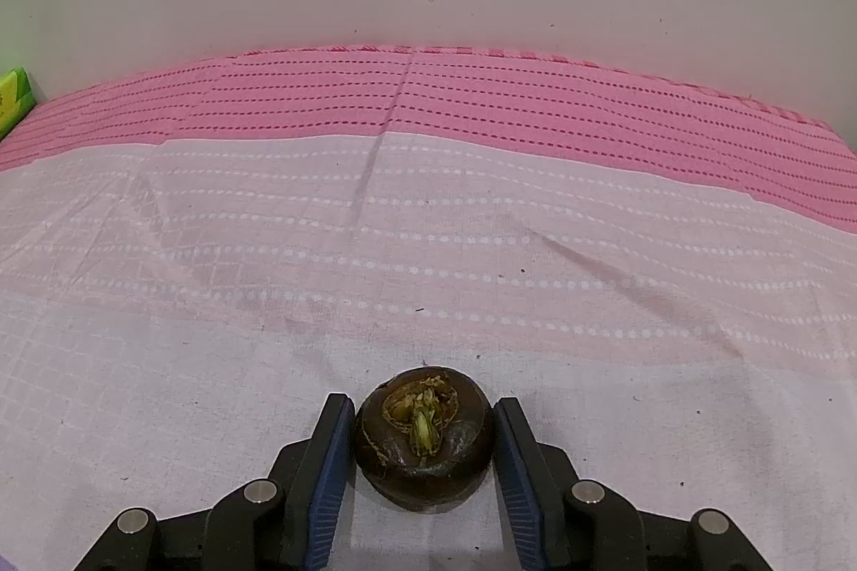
How much jaw opening does the dark brown fruit at (x=424, y=426) require (centimetres)? Return JSON.
Answer:
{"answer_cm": 3.6}
the depth at the dark brown fruit at (x=424, y=426) (centimetres)? Return JSON.
Answer:
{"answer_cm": 10.4}
